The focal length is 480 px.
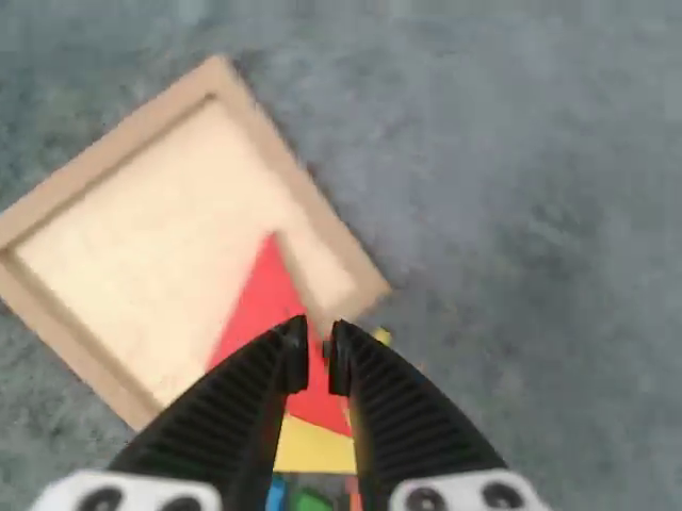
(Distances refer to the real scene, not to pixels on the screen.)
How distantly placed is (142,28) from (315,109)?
7.5cm

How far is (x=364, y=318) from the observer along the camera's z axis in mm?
224

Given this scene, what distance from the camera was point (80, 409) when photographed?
0.206 m

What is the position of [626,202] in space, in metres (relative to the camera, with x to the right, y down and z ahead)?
(0.143, -0.023, 0.239)

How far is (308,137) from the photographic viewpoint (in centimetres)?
20.9

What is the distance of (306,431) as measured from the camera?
22.0 centimetres

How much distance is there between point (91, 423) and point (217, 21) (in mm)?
176

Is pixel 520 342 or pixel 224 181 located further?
pixel 520 342

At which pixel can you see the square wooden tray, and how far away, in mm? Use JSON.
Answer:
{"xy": [106, 144], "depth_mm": 193}

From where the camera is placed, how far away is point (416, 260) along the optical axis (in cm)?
22.4

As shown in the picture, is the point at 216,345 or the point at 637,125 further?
the point at 637,125

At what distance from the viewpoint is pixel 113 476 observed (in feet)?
0.244

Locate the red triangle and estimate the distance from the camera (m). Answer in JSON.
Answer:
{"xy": [261, 308], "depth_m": 0.205}

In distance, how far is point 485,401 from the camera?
0.239 m

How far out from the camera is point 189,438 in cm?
8.5

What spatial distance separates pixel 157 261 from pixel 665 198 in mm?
243

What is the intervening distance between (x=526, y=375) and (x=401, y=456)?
0.592 ft

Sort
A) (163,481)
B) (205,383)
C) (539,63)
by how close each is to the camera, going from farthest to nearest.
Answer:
1. (539,63)
2. (205,383)
3. (163,481)

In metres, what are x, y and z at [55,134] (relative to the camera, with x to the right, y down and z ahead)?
(-0.110, -0.045, 0.191)
